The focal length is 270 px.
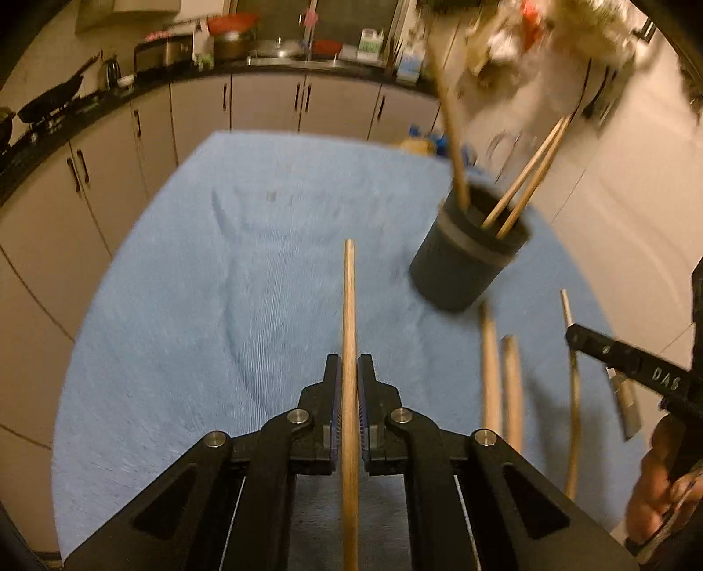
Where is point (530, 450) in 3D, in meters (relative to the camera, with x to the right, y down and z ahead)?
(0.160, 0.139, 0.168)

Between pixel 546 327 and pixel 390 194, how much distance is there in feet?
0.901

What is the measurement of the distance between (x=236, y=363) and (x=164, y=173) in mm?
1464

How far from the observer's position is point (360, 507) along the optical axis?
13.1 centimetres

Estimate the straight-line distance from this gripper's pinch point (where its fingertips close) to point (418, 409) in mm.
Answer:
90

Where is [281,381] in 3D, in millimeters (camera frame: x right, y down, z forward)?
(-47, 62, 178)

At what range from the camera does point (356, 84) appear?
101.9 cm

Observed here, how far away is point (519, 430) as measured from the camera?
178mm

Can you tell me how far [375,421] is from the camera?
8.0 centimetres

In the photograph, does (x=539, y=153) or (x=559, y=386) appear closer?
(x=539, y=153)

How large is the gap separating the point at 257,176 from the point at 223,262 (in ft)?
0.536

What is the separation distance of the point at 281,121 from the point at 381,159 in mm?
1024

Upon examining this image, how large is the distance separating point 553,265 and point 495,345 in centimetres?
25.8

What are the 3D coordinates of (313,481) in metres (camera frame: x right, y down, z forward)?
(-0.023, 0.118, 0.138)

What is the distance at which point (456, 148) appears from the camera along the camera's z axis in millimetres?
157

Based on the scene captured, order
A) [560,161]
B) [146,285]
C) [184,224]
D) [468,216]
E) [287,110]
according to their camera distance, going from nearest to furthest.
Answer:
1. [468,216]
2. [146,285]
3. [184,224]
4. [560,161]
5. [287,110]

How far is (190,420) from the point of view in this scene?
14.3 centimetres

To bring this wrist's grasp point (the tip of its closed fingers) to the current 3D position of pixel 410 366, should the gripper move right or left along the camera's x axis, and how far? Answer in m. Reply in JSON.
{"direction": "right", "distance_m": 0.048}

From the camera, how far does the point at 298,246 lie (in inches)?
10.27

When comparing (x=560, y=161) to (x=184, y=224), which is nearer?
(x=184, y=224)

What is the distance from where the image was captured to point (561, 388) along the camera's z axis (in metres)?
0.214

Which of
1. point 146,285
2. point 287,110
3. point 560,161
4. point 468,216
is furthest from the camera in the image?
point 287,110

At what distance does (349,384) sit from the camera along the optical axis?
10.8 cm

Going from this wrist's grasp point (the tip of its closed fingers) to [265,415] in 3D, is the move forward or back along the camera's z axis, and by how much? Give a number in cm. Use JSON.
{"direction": "forward", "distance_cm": 2.9}

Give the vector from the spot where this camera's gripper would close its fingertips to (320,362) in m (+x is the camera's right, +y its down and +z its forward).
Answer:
(-0.021, 0.016, 0.062)

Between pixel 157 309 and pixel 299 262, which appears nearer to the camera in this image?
pixel 157 309

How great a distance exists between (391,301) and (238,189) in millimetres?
235
